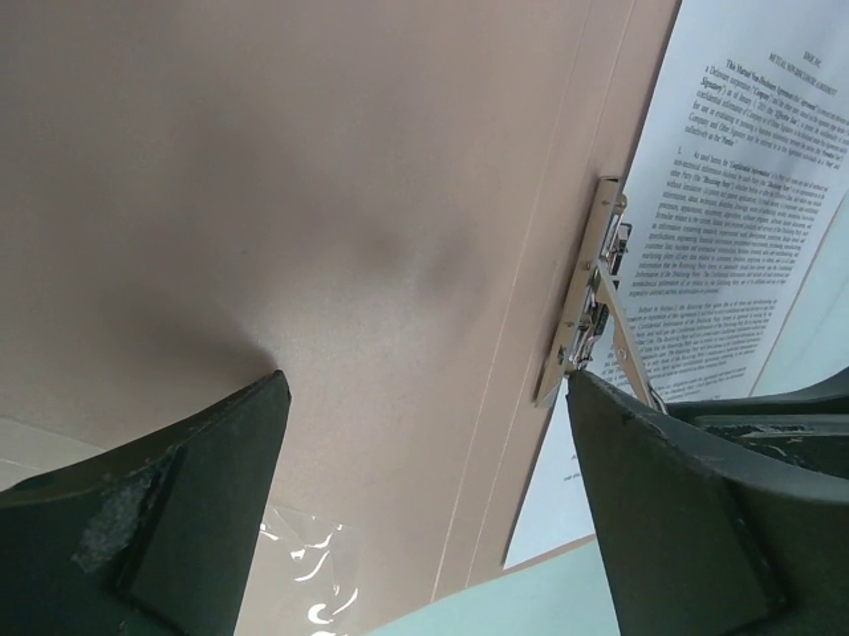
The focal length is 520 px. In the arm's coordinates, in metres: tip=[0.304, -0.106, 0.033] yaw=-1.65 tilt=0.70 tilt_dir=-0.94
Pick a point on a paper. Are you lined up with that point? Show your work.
Paper: pixel (738, 178)
Where the gripper would land if it went straight down: (391, 343)
Gap right in the image ≈ 0.181 m
Gap up in the image ≈ 0.031 m
Image right, in the arm's axes = (cos(yaw), sin(yaw)) = (cos(-1.65), sin(-1.65)) = (-0.079, -0.997)
Image up, in the arm's axes = (-sin(yaw), cos(yaw)) = (0.997, -0.079)
Move = gap right · image right + gap up · image up = 0.181 · (-0.079, -0.997) + 0.031 · (0.997, -0.079) = (0.017, -0.183) m
New position = tip + move = (0.304, -0.106) + (0.017, -0.183) = (0.321, -0.289) m
Distance to move = √(0.017² + (-0.183)²) = 0.184 m
Lined up (within 0.02 m)? 0.184 ≥ 0.02, so no
